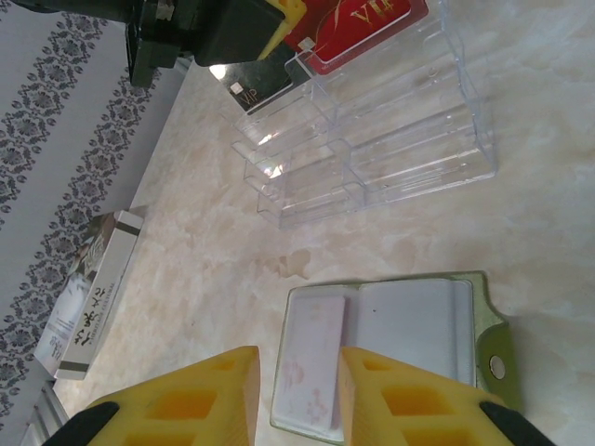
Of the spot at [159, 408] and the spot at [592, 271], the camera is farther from the spot at [592, 271].
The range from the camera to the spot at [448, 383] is 7.1 centimeters.
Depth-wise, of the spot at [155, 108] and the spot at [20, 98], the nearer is the spot at [20, 98].
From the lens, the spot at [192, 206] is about 51.6 centimeters away.
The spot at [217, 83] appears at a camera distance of 64.2 centimeters.
